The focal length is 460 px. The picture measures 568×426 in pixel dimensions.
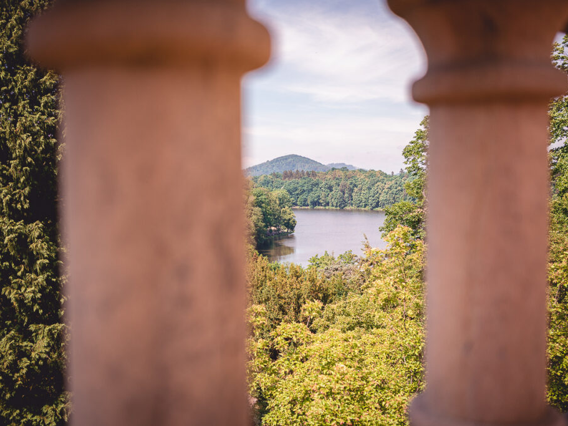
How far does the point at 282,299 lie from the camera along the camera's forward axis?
30979 mm

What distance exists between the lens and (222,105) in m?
1.27

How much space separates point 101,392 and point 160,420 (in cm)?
17

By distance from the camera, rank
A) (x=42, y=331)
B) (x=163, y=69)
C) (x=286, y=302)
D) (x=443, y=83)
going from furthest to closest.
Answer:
(x=286, y=302)
(x=42, y=331)
(x=443, y=83)
(x=163, y=69)

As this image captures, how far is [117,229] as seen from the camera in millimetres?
1188

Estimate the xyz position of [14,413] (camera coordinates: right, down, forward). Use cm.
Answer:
(-774, 575, 1307)

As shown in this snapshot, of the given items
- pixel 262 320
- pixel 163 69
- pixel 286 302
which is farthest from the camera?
pixel 286 302

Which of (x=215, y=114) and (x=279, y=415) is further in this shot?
(x=279, y=415)

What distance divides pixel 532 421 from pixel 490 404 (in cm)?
21

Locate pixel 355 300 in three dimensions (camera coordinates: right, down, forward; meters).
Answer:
(3.55, 4.41, 23.29)

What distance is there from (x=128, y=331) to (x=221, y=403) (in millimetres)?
326

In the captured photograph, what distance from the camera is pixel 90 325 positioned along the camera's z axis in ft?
3.99

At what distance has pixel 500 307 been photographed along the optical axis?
2012 mm

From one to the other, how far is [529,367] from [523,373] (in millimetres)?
36

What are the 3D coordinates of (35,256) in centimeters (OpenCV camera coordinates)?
(-738, 128, 1351)

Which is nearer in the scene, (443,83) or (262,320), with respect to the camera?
(443,83)

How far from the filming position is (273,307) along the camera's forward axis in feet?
98.5

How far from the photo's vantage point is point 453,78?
6.44 ft

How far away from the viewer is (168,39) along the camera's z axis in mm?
1159

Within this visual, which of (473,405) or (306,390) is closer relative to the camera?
(473,405)

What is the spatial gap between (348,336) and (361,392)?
1970 millimetres

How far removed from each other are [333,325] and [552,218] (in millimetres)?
11998

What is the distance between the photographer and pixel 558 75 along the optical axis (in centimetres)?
202
